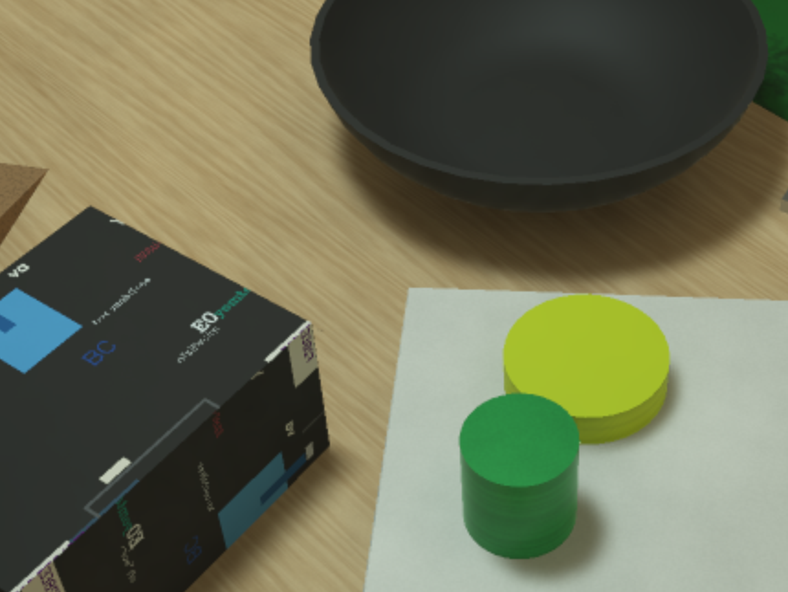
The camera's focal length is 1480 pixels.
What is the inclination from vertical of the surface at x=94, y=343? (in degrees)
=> 90
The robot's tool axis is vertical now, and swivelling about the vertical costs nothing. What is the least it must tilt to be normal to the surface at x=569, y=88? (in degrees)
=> 0
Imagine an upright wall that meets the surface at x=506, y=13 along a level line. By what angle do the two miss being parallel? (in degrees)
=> 51
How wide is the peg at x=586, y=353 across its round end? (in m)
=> 0.05
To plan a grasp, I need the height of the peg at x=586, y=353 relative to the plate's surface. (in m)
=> 0.01
